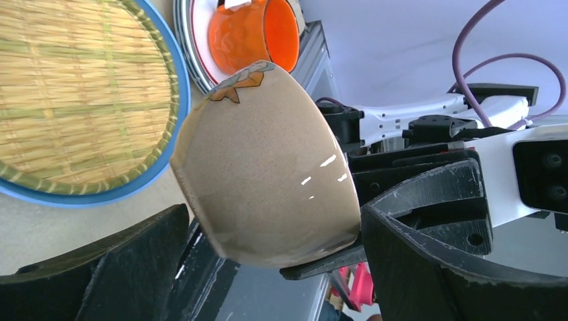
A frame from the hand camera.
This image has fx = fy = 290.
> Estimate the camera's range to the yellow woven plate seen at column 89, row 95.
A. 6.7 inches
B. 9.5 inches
B.
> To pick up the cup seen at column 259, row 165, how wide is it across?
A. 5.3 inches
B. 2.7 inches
B.
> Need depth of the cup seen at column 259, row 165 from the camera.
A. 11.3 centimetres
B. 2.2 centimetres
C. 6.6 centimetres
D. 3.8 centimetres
A.
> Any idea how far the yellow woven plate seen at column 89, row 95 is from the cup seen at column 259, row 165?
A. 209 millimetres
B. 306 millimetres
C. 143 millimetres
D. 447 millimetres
A.
